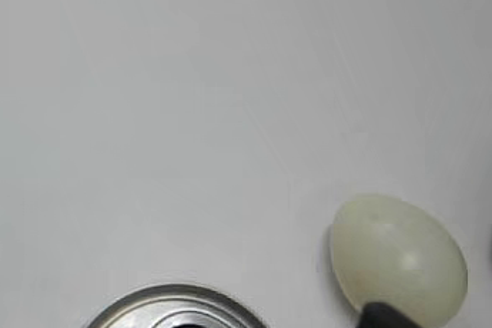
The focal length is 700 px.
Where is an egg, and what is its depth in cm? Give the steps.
Location: (397, 257)
Opposite edges: (330, 241), (466, 279)
Size in pixels = √((466 − 330)² + (279 − 241)²) = 141 px
Real size ≈ 4.8 cm
Depth = focal length × real size / size in pixels = 700 × 4.8 / 141 = 23.8 cm
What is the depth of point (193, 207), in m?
0.27
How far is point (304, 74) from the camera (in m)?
0.28
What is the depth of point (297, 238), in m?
0.27
